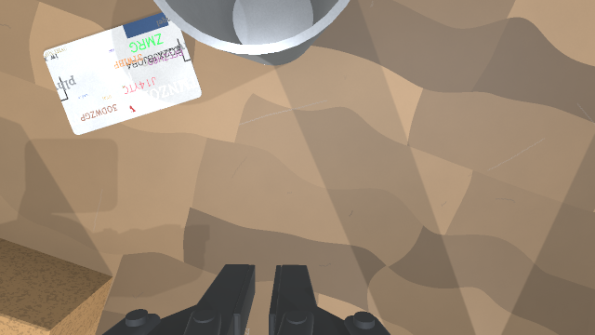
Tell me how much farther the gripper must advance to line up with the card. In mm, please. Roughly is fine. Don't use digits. one hundred nine millimetres
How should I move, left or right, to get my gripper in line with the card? left
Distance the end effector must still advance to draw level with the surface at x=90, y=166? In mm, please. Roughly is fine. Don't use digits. one hundred eleven millimetres
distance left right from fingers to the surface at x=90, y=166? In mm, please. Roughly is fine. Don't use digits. one hundred twenty-three millimetres left
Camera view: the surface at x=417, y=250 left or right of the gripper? right
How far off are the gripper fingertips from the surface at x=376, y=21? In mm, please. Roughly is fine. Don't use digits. one hundred sixty-seven millimetres
